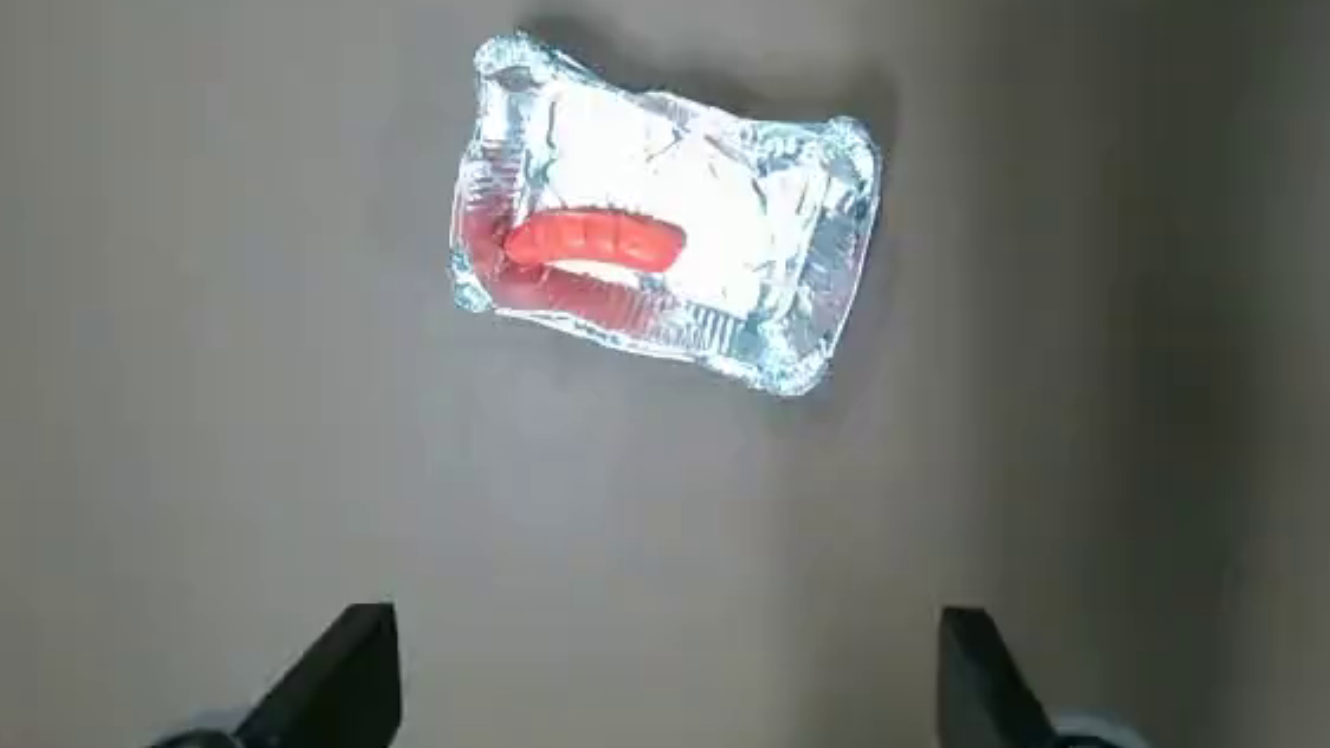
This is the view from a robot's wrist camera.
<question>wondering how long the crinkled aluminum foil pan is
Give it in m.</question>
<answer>0.229 metres</answer>
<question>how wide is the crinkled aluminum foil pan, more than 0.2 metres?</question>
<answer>No</answer>
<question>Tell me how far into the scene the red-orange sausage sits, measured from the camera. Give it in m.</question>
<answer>0.531 metres</answer>
